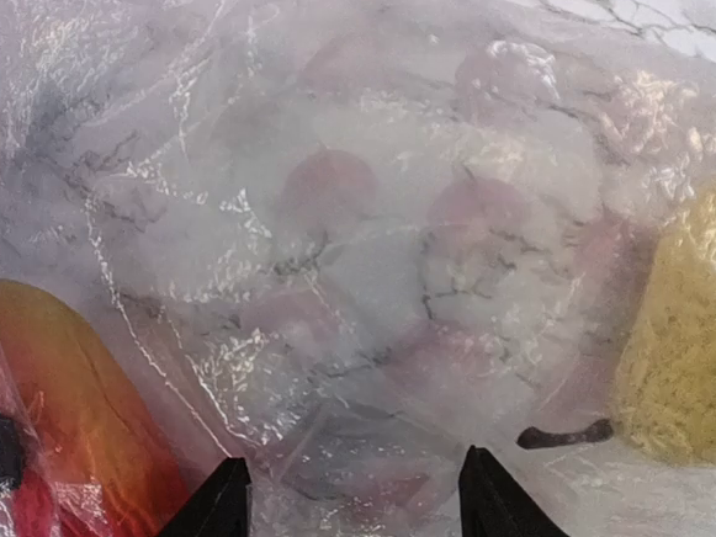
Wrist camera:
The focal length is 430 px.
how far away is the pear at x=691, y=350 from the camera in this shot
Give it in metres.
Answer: Roughly 0.091 m.
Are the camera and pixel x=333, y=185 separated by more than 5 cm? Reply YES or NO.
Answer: YES.
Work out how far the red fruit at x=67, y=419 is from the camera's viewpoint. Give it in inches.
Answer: Roughly 2.9 in.
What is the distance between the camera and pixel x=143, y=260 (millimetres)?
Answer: Roughly 120 mm.
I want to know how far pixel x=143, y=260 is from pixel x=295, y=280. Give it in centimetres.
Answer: Roughly 5.0 cm.
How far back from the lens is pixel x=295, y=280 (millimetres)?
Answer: Roughly 112 mm.
